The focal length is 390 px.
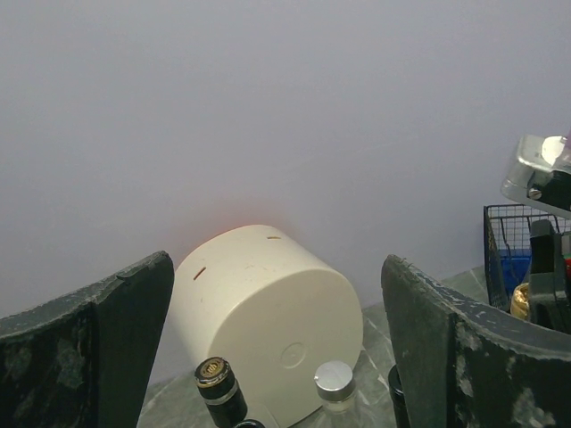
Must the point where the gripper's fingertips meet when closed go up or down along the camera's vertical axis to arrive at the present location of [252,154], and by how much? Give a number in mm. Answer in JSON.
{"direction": "up", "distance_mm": 109}

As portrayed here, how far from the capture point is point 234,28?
1.728 ft

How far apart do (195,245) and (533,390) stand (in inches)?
23.45

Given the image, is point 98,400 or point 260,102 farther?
point 260,102

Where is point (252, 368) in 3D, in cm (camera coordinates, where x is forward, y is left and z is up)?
(46.0, 3.9, -18.6)

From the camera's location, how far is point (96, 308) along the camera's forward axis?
91mm

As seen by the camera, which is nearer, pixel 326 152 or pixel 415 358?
pixel 415 358

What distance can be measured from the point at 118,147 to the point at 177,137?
84mm

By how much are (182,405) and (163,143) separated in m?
0.420

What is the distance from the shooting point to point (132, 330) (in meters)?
0.111

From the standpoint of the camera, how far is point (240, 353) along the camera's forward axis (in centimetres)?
44.5

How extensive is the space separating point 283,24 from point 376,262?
0.429 metres

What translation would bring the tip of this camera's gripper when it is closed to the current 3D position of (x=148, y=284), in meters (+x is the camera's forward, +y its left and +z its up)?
(-0.026, 0.040, -0.004)

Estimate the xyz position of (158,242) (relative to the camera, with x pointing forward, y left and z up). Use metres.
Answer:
(0.607, 0.200, -0.046)

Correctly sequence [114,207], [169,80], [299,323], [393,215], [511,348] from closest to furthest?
[511,348] → [299,323] → [169,80] → [114,207] → [393,215]

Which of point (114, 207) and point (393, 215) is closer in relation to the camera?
point (114, 207)

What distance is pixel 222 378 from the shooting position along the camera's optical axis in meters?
0.291

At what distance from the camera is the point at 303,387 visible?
515mm

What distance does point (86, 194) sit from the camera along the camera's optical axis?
560mm

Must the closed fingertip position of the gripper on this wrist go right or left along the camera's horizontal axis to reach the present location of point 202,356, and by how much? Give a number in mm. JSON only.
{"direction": "left", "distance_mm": 89}

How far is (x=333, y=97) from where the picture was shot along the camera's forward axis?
58.9cm

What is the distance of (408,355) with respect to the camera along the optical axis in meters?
0.114

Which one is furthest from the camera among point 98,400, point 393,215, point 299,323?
point 393,215

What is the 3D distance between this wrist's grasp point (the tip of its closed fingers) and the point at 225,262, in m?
0.365

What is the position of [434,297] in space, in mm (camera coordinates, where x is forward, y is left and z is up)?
(98, -38, -22)

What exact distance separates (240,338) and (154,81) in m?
0.359

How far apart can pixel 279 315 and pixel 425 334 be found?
372mm
